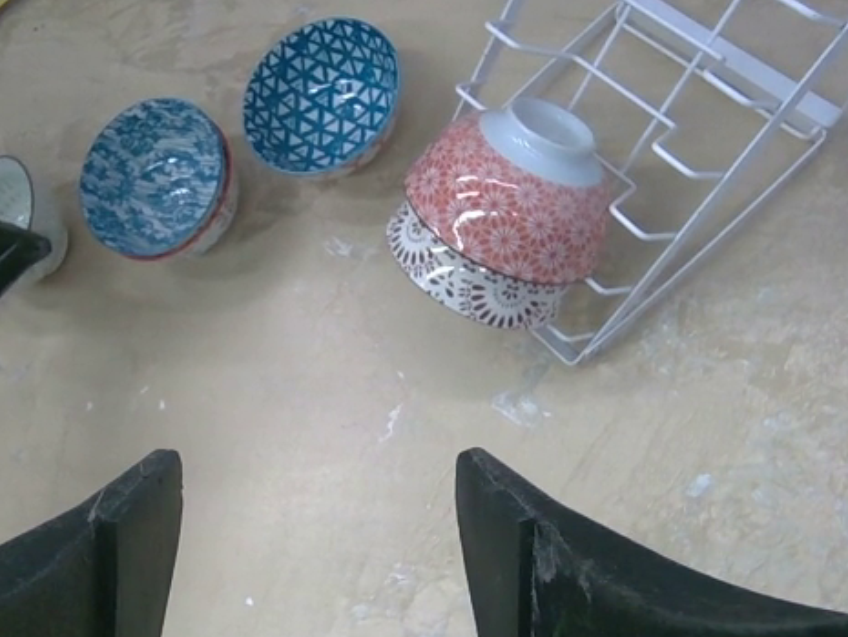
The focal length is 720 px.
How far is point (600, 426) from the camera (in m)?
0.432
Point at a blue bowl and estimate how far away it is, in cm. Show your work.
Position in the image: (323, 88)
Opposite edges: (322, 20), (322, 174)
Span in the image = 174 - 20 = 154 px
True span ≈ 10.5 cm
Distance = focal length * true span / span in the image = 720 * 10.5 / 154 = 49.1 cm
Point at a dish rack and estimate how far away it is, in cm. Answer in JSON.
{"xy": [790, 103], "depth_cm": 31.5}
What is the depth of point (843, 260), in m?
0.398
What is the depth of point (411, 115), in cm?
52.0
